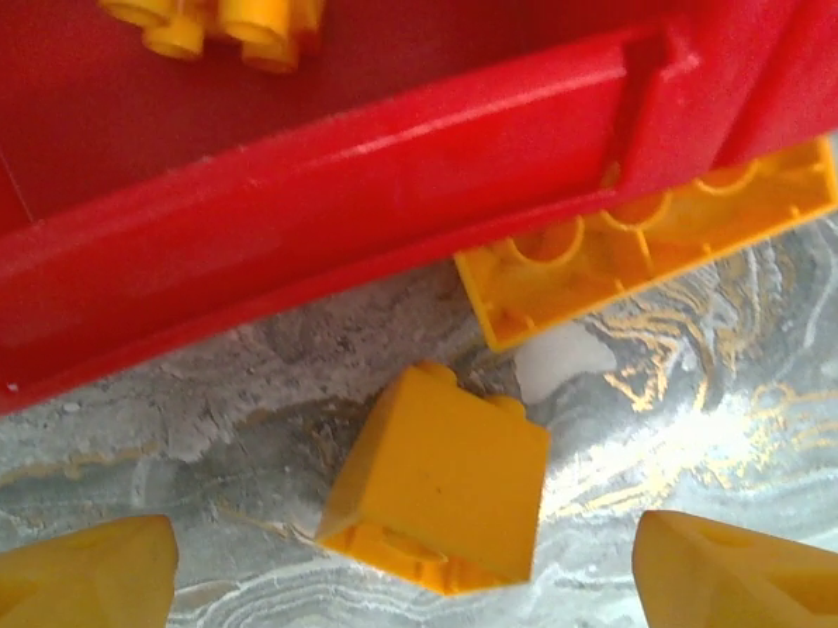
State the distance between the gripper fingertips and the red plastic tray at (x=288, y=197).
6.0 centimetres.

